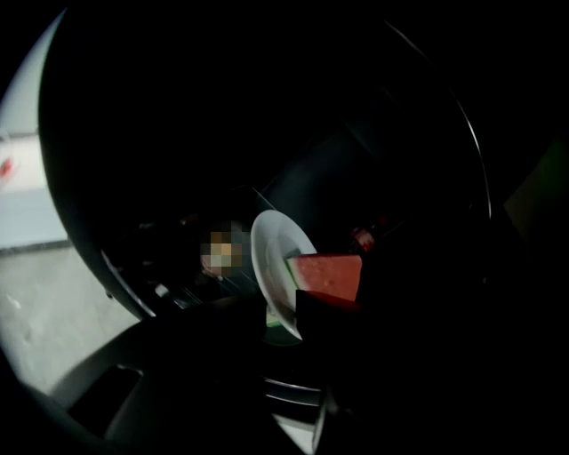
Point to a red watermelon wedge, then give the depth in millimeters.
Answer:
(329,275), 119 millimeters

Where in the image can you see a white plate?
[271, 262]

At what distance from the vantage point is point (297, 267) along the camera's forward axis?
0.131 m
